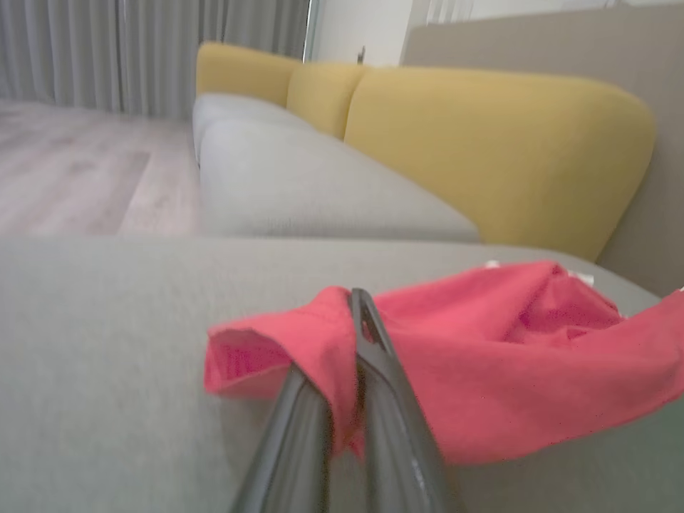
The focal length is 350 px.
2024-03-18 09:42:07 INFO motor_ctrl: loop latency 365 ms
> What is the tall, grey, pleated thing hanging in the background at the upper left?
It is a curtain.
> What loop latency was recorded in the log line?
The recorded loop latency was 365 ms.
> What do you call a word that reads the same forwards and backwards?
A palindrome
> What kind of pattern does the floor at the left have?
The floor has a pale wood-plank look.
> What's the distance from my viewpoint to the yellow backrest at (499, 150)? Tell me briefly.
The depth at the yellow backrest at (499, 150) is 31.5 inches.
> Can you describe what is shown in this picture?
A gripper holds a piece of reddish-pink cloth over a grey seat, with yellow backrests, a pale floor and grey curtains behind it.
